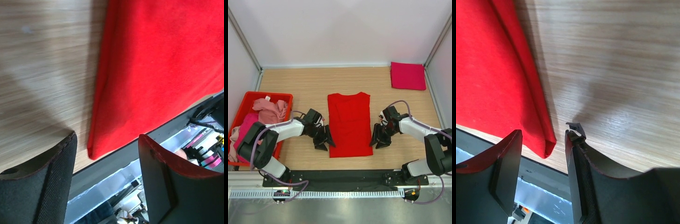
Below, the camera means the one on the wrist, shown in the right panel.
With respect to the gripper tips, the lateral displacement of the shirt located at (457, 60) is 2 inches left.
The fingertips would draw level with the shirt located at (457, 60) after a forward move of 1 inch.
